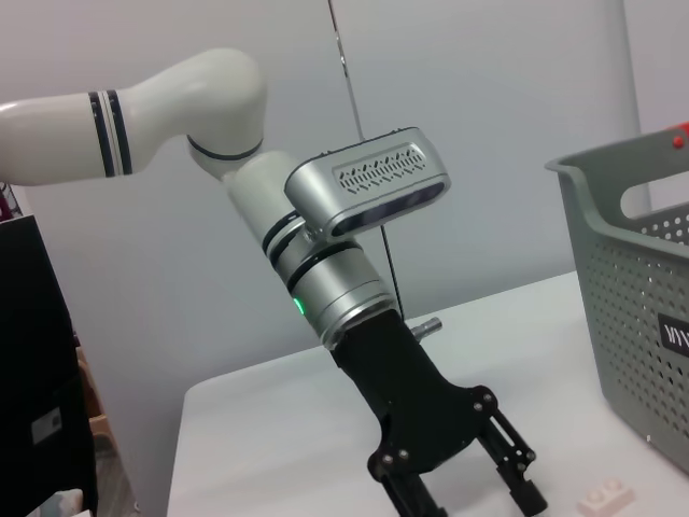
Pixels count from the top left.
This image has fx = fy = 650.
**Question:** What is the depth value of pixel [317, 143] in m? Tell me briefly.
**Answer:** Roughly 0.802 meters.

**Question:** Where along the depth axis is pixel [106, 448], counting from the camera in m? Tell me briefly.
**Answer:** Its depth is about 2.287 meters.

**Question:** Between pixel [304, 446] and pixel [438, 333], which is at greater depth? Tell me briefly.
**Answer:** It's pixel [438, 333].

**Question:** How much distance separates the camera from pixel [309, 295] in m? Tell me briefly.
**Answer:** The depth is 0.433 meters.

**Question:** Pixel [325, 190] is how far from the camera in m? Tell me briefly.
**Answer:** Looks like 0.388 meters.

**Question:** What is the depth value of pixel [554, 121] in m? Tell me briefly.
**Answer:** Close to 0.829 meters.

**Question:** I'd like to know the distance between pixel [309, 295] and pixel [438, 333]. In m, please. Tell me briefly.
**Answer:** They're about 0.351 meters apart.

